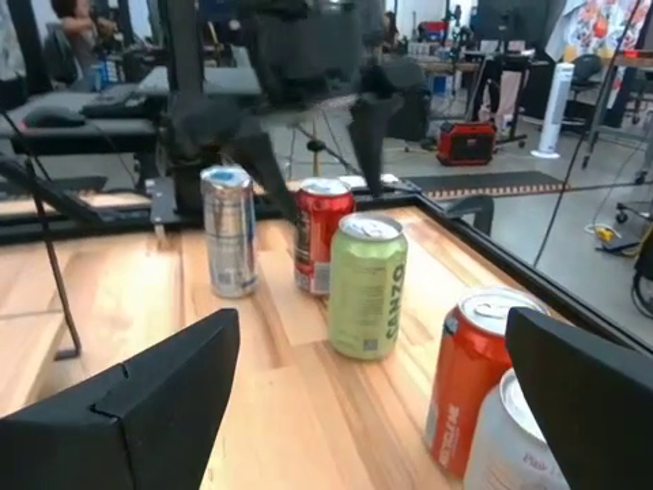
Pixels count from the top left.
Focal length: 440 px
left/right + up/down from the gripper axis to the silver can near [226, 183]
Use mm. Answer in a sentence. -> To center the silver can near [226, 183] on the tool axis, the gripper moves 120 mm to the left and 38 mm down.
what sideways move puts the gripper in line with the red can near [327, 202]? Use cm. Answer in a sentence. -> The arm's lateral step to align the jaws with the red can near [327, 202] is 2.1 cm to the left.
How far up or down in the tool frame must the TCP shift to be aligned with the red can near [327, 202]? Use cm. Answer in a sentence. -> The gripper's vertical error to the red can near [327, 202], expressed in its own frame, is 5.8 cm down.
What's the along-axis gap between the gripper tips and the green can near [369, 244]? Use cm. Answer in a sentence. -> Along the gripper's pointing direction, the green can near [369, 244] lies ahead of the fingertips by 23.8 cm.
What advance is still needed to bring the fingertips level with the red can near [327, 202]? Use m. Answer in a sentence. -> Along where the gripper points, the separation between its tips and the red can near [327, 202] is 0.338 m.
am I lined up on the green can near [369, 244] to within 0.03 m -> no
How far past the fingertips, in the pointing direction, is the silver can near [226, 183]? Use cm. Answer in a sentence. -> The gripper's remaining advance to be level with the silver can near [226, 183] is 33.6 cm.
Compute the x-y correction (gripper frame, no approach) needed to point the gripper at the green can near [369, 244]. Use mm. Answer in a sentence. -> The alignment correction needed for the green can near [369, 244] in gripper coordinates is 15 mm to the right and 66 mm down.
